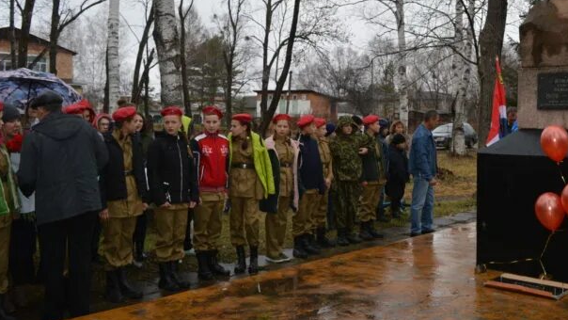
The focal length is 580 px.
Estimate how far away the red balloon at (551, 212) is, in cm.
486.7
